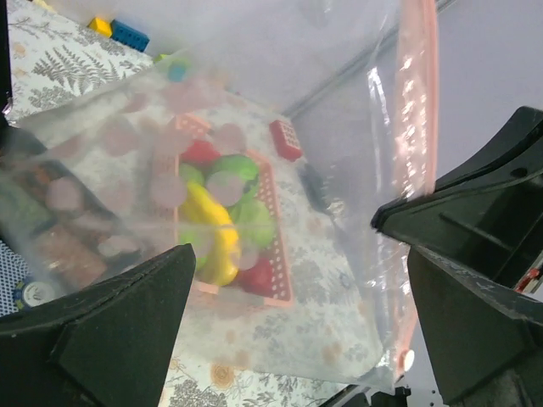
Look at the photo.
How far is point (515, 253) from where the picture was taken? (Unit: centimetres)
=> 19.1 cm
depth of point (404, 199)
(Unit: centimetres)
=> 19.4 cm
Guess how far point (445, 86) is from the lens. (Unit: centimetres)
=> 84.8 cm
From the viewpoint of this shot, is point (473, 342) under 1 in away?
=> no
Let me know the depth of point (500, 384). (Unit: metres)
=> 0.075 m
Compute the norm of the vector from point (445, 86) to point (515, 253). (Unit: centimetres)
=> 78.0 cm
